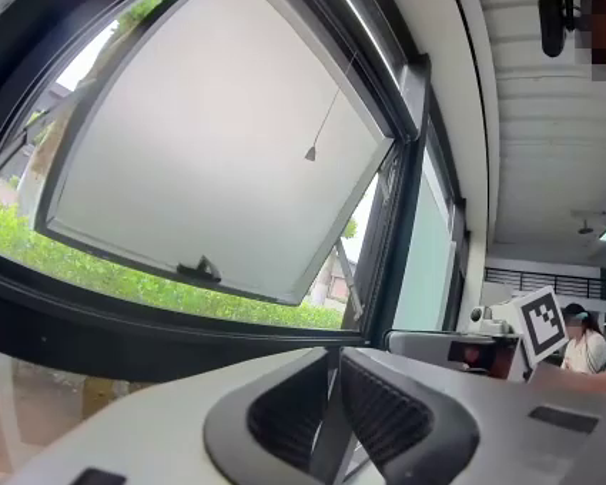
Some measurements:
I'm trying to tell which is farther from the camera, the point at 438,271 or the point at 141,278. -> point at 438,271
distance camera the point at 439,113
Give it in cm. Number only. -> 126.5
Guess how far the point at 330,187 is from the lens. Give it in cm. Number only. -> 75.6
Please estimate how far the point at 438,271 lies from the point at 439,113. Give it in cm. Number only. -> 129.8
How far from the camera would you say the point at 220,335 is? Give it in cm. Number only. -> 29.0
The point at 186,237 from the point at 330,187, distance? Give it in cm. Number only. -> 49.2
